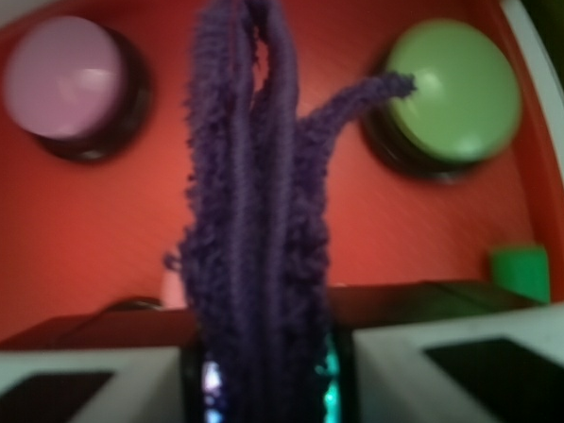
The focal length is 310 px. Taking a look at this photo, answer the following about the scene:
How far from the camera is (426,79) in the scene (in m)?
0.156

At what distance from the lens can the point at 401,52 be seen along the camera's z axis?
0.513 ft

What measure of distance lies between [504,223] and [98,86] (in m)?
0.249

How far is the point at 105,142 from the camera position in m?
0.178

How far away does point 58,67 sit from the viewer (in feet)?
0.525

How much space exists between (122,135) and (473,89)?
0.196 meters

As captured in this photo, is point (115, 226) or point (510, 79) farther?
point (115, 226)

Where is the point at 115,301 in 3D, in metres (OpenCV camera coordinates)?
(-0.104, 0.056, 0.186)

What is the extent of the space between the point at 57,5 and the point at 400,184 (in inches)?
10.29

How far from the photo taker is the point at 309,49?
192mm

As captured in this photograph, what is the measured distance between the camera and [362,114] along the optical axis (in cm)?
18.2

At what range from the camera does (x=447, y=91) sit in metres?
0.156

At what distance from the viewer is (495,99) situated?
0.157m

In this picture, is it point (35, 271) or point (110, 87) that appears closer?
point (110, 87)

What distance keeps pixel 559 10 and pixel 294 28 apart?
0.189m

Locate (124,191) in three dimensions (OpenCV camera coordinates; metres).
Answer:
(-0.098, -0.013, 0.189)

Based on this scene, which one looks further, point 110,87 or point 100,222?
point 100,222

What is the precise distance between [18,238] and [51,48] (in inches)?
4.82

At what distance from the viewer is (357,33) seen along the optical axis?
0.632 ft

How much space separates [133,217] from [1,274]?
105 millimetres

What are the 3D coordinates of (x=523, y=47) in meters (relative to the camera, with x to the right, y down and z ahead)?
(0.165, -0.112, 0.201)
